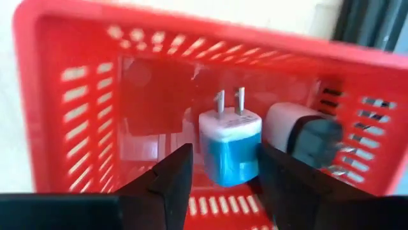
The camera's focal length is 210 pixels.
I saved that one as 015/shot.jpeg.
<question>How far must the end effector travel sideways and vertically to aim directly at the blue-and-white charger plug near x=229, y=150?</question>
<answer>Right 0.1 cm; up 0.5 cm.</answer>
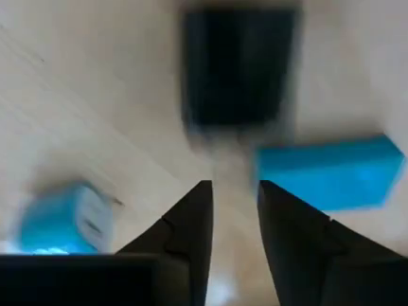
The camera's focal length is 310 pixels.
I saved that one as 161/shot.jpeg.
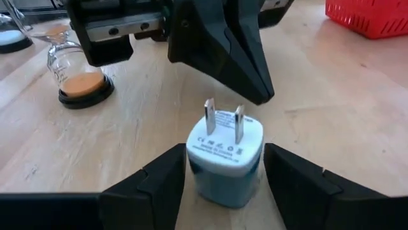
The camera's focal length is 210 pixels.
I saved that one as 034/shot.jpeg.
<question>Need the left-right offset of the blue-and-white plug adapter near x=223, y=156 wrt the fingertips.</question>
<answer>Left 0.3 cm.</answer>
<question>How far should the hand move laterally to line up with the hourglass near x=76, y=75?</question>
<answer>Left 11.9 cm.</answer>
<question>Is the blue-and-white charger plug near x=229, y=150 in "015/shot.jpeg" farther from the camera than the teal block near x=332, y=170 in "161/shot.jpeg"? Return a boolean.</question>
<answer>False</answer>
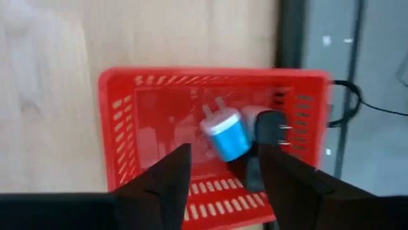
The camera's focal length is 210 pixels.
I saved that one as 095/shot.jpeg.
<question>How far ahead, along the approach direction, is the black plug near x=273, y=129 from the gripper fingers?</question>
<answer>~5.3 cm.</answer>
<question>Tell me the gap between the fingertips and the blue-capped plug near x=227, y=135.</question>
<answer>~4.7 cm.</answer>
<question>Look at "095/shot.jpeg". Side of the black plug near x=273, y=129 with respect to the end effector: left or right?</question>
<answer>Right.</answer>
